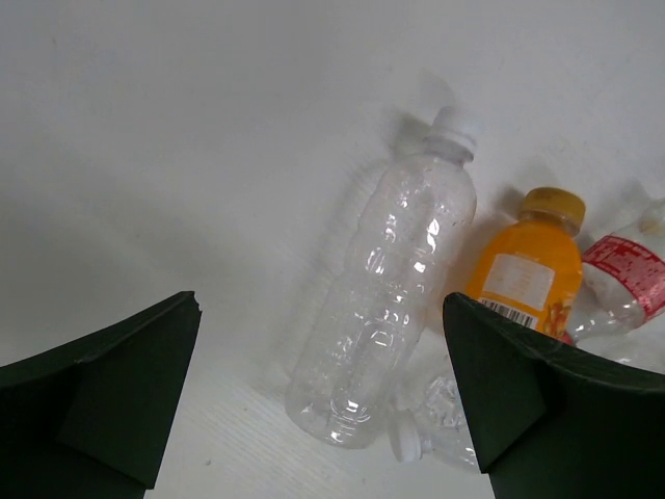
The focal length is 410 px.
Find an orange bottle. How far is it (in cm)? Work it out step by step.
Pixel: (527, 276)
Edges: (495, 237), (582, 273)
Size in pixels = √((582 - 495)² + (273 - 237)²) = 94 px
Actual size ≈ 5.7 cm
Distance from the camera = focal length · actual size / size in pixels = 410 · 5.7 / 94 = 24.9 cm
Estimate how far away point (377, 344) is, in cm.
28.5
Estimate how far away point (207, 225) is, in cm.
25.7
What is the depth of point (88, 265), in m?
0.246
